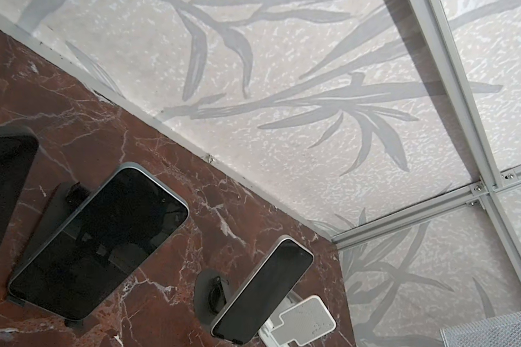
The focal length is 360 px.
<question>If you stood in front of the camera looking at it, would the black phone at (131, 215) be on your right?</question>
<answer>Yes.</answer>
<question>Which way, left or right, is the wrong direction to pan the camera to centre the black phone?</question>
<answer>Right.</answer>
